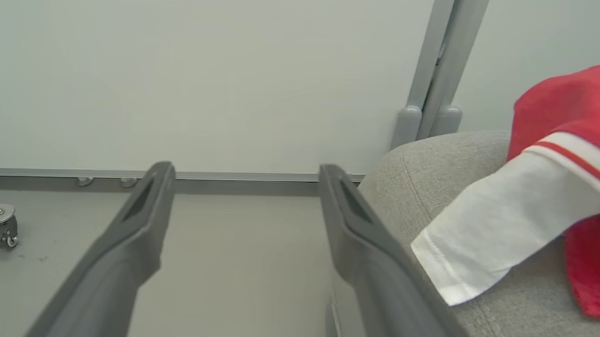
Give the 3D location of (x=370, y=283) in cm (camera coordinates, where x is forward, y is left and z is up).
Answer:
(8.0, -1.4, -2.4)

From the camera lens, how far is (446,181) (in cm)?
35.5

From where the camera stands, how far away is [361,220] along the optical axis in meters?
0.094

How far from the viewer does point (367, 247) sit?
0.280 ft

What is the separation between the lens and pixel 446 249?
0.272 metres

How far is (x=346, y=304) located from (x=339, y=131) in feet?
1.161

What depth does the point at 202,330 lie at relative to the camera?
1.844 feet

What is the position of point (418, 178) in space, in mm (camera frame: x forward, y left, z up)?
(371, -110, -8)

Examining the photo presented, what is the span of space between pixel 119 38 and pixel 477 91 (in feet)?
2.043

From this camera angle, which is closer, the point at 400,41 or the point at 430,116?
the point at 400,41

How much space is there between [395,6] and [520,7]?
0.192 m

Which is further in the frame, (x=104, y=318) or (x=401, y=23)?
(x=401, y=23)

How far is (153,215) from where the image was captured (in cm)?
8.7

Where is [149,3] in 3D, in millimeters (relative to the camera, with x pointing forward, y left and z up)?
(521, 233, 260)

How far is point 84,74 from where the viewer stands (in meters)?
0.577

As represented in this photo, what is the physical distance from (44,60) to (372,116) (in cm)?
59.6

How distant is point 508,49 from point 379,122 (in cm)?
23.0

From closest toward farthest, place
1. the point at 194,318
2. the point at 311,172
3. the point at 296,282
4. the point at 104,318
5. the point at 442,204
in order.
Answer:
the point at 104,318
the point at 442,204
the point at 194,318
the point at 296,282
the point at 311,172

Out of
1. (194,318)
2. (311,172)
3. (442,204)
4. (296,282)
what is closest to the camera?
(442,204)

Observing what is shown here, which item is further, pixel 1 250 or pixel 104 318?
pixel 1 250

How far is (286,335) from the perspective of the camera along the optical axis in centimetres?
57.6

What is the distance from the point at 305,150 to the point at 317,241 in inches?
6.96

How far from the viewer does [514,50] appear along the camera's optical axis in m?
0.642
